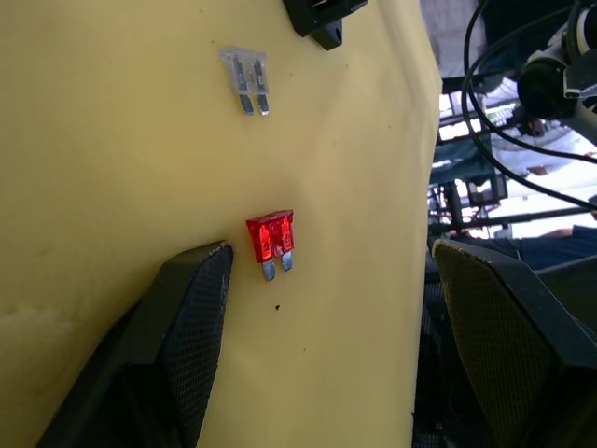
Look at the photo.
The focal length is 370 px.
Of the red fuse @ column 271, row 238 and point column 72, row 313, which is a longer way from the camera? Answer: The red fuse @ column 271, row 238.
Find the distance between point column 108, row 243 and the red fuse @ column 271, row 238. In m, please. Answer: 0.044m.
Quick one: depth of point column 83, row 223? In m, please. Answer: 0.068m.
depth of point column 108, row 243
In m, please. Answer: 0.072m.
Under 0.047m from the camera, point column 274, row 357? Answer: Nope.
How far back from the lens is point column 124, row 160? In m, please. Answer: 0.076m.
